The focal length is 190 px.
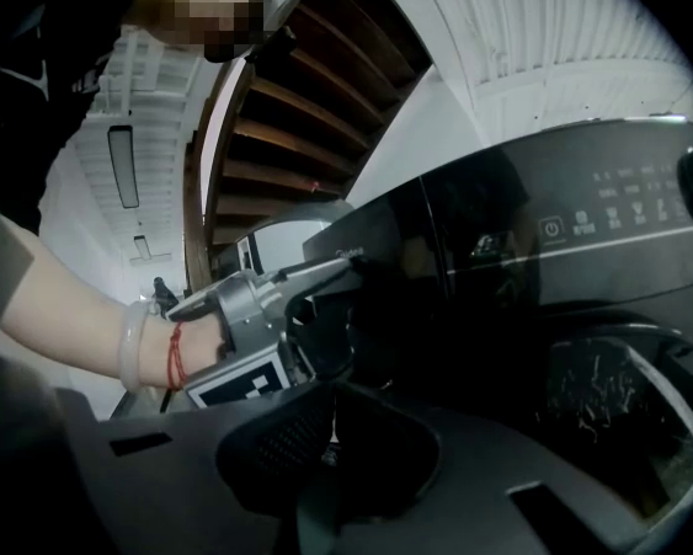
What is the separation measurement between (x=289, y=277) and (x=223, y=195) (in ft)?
4.769

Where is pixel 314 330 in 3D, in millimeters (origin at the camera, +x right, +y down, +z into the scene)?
(-31, 51, 173)

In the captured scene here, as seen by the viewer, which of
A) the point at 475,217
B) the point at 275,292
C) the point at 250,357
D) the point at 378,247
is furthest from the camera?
the point at 378,247

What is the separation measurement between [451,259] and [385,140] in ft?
6.405

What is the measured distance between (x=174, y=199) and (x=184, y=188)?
147.1cm

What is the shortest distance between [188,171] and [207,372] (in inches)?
79.86

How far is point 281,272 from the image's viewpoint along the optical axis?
0.580 ft

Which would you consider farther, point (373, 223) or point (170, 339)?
point (373, 223)

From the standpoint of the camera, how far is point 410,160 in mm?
1504

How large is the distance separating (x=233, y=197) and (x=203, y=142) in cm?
51.5

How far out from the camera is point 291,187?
56.21 inches

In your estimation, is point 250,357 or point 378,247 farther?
point 378,247

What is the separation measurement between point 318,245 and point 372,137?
1.910m

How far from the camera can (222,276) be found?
0.698 metres

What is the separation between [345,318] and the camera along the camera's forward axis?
7.47 inches

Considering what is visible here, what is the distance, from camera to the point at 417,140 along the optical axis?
142.9cm

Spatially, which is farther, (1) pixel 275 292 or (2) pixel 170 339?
(1) pixel 275 292

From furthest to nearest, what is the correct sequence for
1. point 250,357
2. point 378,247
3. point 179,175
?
point 179,175, point 378,247, point 250,357

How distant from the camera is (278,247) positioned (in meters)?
0.569

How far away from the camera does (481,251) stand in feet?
0.424

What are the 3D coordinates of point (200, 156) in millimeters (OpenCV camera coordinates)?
(-1141, -984, 1098)

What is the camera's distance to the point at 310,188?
157.0 cm

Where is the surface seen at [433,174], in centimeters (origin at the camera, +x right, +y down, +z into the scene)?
(7.8, -9.3, 14.8)
